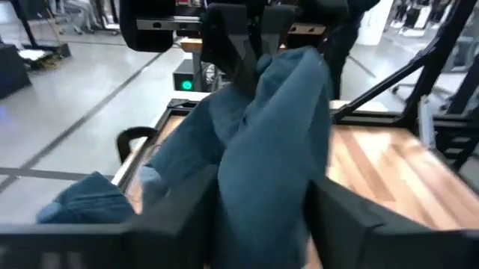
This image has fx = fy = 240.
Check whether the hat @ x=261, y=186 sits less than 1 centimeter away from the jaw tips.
No

